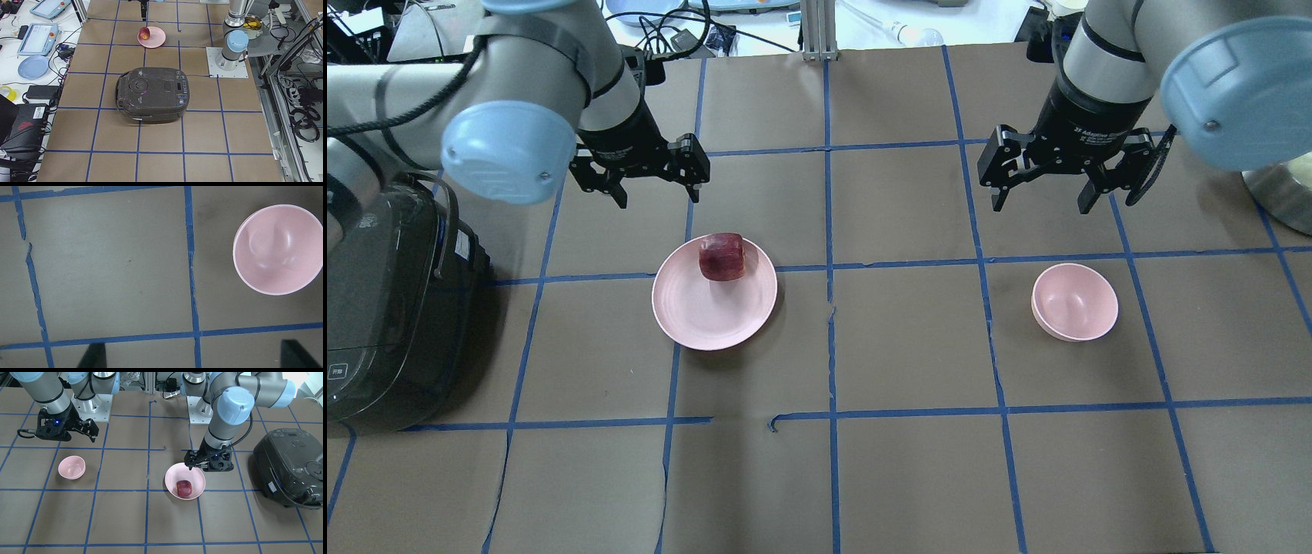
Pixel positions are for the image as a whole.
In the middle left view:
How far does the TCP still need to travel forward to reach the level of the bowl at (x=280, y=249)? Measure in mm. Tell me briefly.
258 millimeters along the approach axis.

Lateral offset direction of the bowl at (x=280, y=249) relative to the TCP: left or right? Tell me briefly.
Going by the photo, right.

